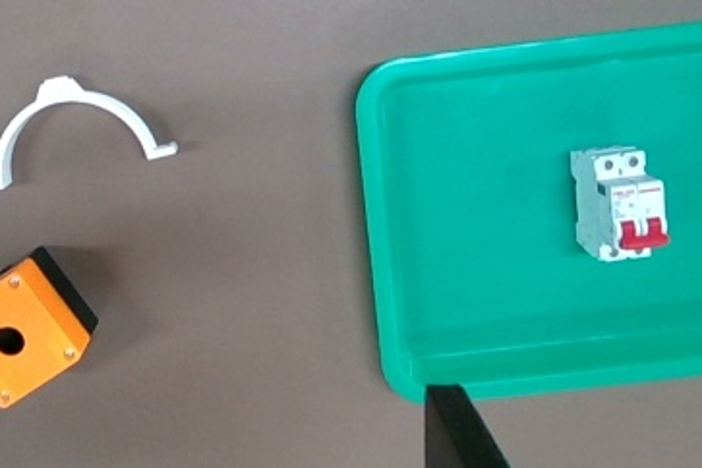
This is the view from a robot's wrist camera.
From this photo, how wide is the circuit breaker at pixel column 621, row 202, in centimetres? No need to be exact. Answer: 6cm
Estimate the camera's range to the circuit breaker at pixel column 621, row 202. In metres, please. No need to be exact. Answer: 0.50m
